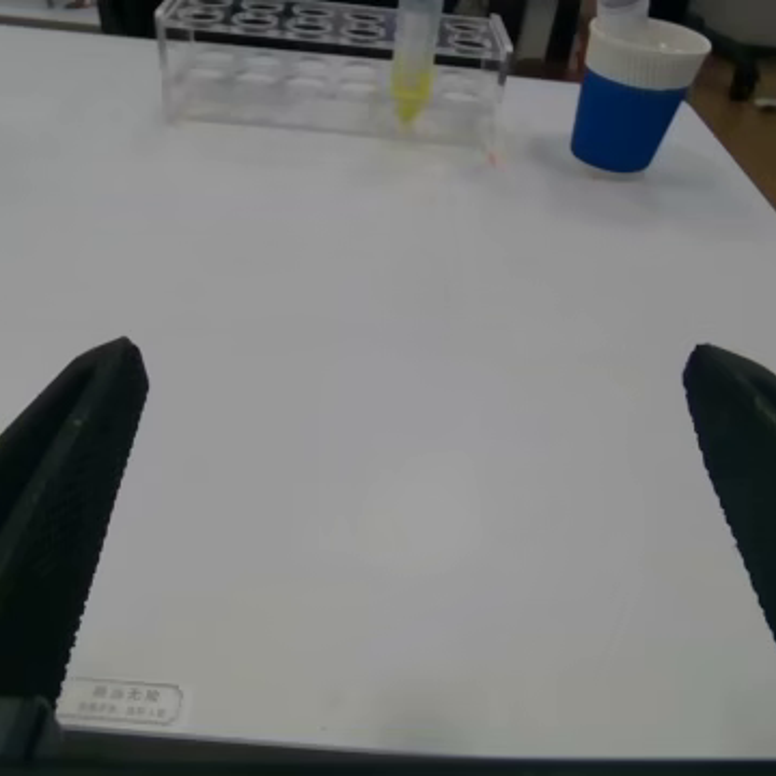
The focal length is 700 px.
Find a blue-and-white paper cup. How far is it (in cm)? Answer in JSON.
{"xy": [639, 65], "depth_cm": 43.8}
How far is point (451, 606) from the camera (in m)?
0.24
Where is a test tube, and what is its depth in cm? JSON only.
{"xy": [408, 44], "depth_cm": 48.0}
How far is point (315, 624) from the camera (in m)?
0.23
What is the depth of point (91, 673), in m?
0.21
